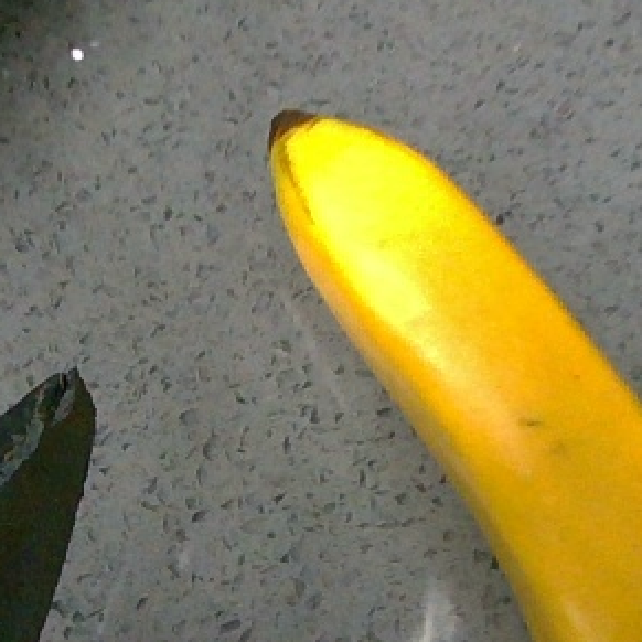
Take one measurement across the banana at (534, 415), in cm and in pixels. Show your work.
Real size ≈ 3.3 cm
Opposite edges: (446, 466), (614, 370)
Size in pixels = √((614 - 446)² + (466 - 370)²) = 193 px
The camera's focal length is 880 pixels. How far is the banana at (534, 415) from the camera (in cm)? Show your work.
Distance from the camera = focal length · real size / size in pixels = 880 · 3.3 / 193 = 15.0 cm
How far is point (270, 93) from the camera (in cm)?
20.5
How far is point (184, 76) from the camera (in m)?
0.20
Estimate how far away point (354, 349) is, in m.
0.18
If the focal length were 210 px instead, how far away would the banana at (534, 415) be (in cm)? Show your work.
Distance from the camera = focal length · real size / size in pixels = 210 · 3.3 / 193 = 3.6 cm
